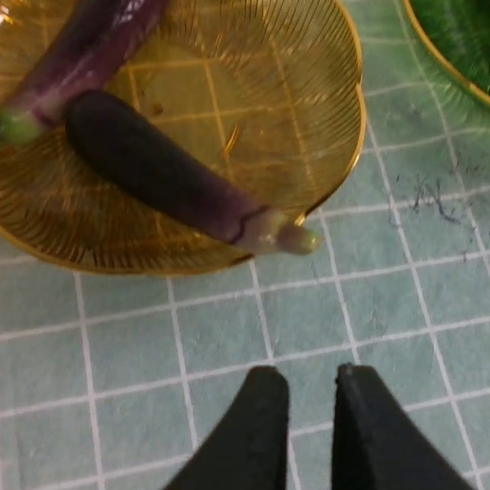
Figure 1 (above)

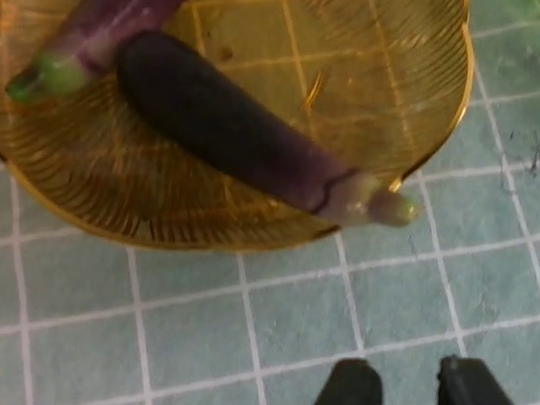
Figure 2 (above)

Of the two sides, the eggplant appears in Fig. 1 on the left.
